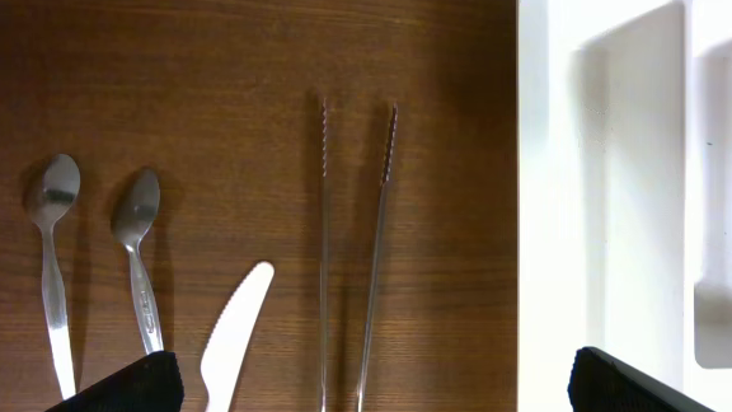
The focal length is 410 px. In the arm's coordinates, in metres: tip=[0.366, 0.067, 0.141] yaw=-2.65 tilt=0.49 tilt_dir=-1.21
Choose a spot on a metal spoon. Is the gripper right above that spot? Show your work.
Metal spoon: at (136, 211)
Going straight down, the gripper lands at: (358, 290)
Offset right in the picture ≈ -0.127 m
Offset up in the picture ≈ 0.044 m
Picture right, in the arm's axes = (cos(yaw), sin(yaw)) = (cos(-2.65), sin(-2.65)) = (-0.882, -0.472)
Picture up, in the arm's axes = (-sin(yaw), cos(yaw)) = (0.472, -0.882)
Move = offset right · picture right + offset up · picture up = -0.127 · (-0.882, -0.472) + 0.044 · (0.472, -0.882) = (0.133, 0.021) m
Target = tip + move = (0.366, 0.067) + (0.133, 0.021) = (0.499, 0.088) m
Distance to move = √(0.133² + 0.021²) = 0.135 m
Lined up (within 0.02 m)? 0.135 ≥ 0.02, so no
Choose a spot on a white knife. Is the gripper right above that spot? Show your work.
White knife: at (226, 347)
Going straight down, the gripper lands at: (358, 290)
Offset right in the picture ≈ -0.076 m
Offset up in the picture ≈ -0.033 m
Picture right, in the arm's axes = (cos(yaw), sin(yaw)) = (cos(-2.65), sin(-2.65)) = (-0.882, -0.472)
Picture up, in the arm's axes = (-sin(yaw), cos(yaw)) = (0.472, -0.882)
Move = offset right · picture right + offset up · picture up = -0.076 · (-0.882, -0.472) + (-0.033) · (0.472, -0.882) = (0.051, 0.065) m
Target = tip + move = (0.366, 0.067) + (0.051, 0.065) = (0.417, 0.132) m
Distance to move = √(0.051² + 0.065²) = 0.083 m
Lined up (within 0.02 m)? 0.083 ≥ 0.02, so no
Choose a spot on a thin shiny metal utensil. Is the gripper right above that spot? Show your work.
Thin shiny metal utensil: at (51, 195)
Going straight down, the gripper lands at: (358, 290)
Offset right in the picture ≈ -0.173 m
Offset up in the picture ≈ 0.053 m
Picture right, in the arm's axes = (cos(yaw), sin(yaw)) = (cos(-2.65), sin(-2.65)) = (-0.882, -0.472)
Picture up, in the arm's axes = (-sin(yaw), cos(yaw)) = (0.472, -0.882)
Move = offset right · picture right + offset up · picture up = -0.173 · (-0.882, -0.472) + 0.053 · (0.472, -0.882) = (0.178, 0.035) m
Target = tip + move = (0.366, 0.067) + (0.178, 0.035) = (0.544, 0.102) m
Distance to move = √(0.178² + 0.035²) = 0.181 m
Lined up (within 0.02 m)? 0.181 ≥ 0.02, so no
